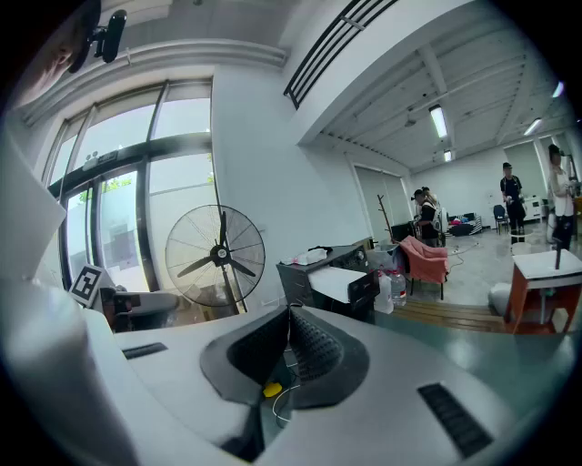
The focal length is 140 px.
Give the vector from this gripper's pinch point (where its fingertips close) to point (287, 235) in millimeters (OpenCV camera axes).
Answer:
(-42, -52, 1514)

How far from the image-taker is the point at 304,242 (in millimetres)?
1707

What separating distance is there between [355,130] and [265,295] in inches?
118.11

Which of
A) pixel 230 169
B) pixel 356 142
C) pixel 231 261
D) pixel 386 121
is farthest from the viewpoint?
pixel 356 142

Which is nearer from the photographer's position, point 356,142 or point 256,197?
point 256,197

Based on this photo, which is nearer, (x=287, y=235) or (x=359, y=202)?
(x=287, y=235)

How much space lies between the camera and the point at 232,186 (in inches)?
54.94

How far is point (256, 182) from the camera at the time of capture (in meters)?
1.52

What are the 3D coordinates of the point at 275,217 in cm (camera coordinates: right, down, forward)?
(-19.5, -19.9, 157.6)

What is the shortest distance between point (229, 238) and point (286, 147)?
4.955 ft

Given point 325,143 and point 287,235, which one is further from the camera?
point 325,143

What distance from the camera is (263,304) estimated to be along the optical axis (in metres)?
1.25

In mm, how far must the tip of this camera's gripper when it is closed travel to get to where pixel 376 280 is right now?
679

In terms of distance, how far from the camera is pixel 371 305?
1.04 meters

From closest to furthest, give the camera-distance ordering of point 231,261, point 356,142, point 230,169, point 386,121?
1. point 231,261
2. point 230,169
3. point 386,121
4. point 356,142

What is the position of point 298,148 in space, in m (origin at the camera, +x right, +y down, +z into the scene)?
(0.101, -1.294, 1.866)

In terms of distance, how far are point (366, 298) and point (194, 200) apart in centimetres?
194.3

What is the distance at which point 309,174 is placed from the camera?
1.89 m

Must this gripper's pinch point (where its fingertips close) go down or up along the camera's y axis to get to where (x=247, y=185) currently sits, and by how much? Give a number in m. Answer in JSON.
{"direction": "up", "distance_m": 0.620}

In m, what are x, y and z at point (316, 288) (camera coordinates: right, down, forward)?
(0.147, 0.310, 0.774)

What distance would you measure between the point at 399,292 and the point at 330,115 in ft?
7.85

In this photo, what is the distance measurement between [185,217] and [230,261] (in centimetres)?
47.5

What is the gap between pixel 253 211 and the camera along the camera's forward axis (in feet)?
4.83

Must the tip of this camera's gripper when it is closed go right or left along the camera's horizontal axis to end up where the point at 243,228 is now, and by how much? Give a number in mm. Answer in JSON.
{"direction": "left", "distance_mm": 419}

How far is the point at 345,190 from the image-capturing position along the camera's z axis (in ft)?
7.28

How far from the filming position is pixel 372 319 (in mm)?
1033

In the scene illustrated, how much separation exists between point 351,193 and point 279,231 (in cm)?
156.6
